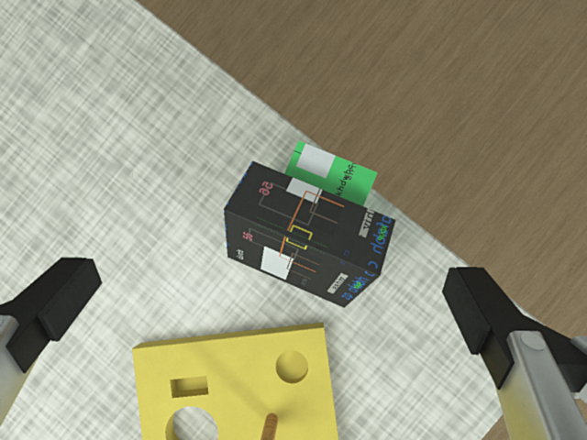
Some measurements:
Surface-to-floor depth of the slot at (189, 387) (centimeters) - 1.3 cm
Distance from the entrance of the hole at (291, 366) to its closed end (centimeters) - 0.9 cm
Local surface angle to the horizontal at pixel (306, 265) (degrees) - 61 deg
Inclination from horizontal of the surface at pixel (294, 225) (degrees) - 29 deg
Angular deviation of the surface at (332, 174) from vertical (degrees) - 90 deg
